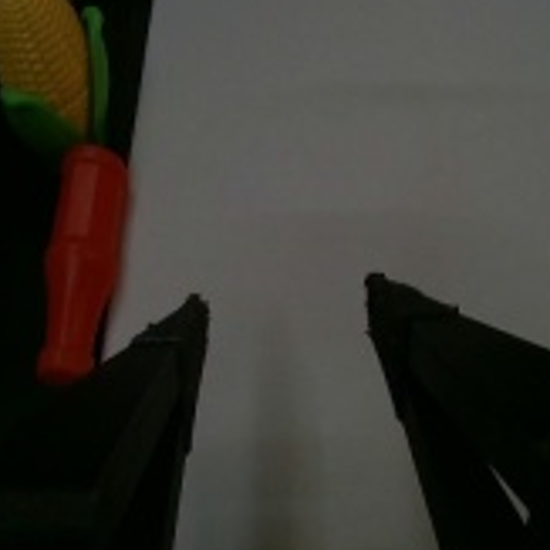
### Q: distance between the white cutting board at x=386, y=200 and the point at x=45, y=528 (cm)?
21 centimeters

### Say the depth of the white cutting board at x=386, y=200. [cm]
25 centimeters

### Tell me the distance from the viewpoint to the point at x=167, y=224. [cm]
25 centimeters

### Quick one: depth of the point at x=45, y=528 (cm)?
7 centimeters

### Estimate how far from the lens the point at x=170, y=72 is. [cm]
27 centimeters

